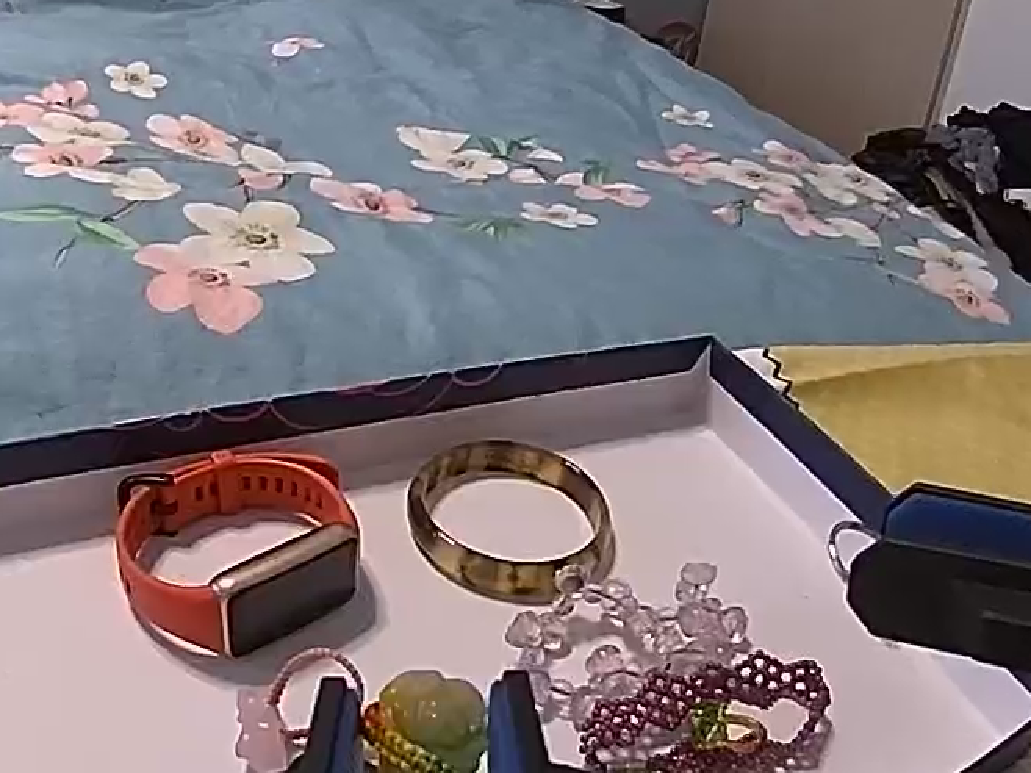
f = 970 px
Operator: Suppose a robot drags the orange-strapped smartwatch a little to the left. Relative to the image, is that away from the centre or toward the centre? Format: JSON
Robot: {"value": "away from the centre"}
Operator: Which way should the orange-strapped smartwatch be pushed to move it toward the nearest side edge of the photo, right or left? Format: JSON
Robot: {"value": "left"}
